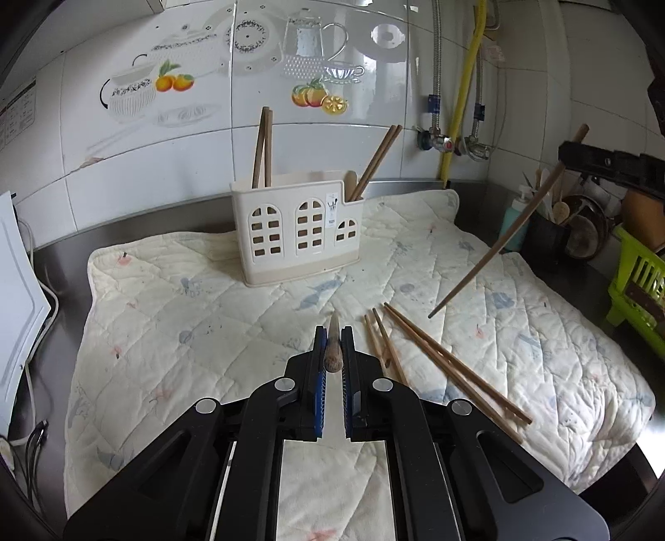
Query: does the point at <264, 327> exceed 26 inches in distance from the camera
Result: no
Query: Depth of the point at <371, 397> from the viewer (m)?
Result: ~0.075 meters
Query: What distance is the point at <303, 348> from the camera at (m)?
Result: ~0.268 meters
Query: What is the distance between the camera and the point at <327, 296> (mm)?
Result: ~347 millimeters
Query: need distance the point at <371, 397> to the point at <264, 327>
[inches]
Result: ~9.4 inches
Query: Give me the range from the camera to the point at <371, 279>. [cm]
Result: ~38.6 centimeters
